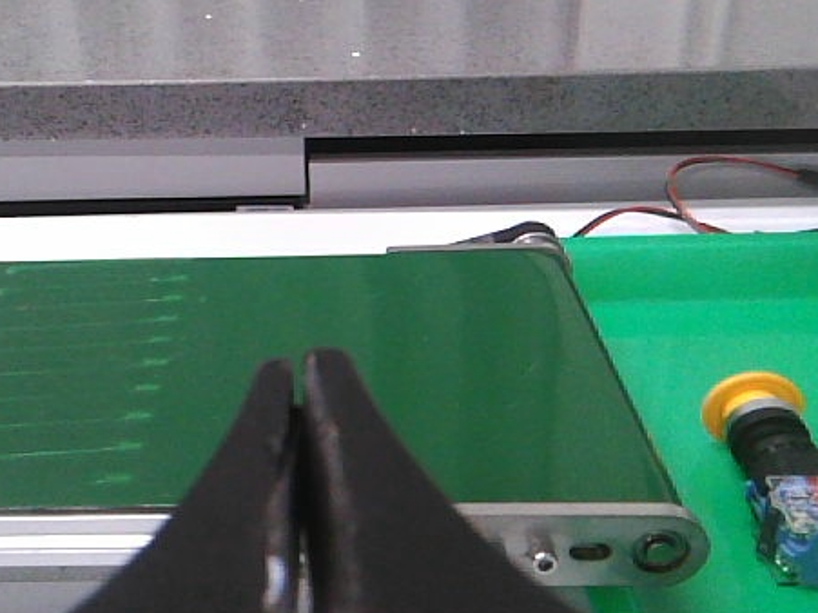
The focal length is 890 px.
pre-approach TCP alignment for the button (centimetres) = 15.6 to the right, then 11.4 down
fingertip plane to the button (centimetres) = 13.6
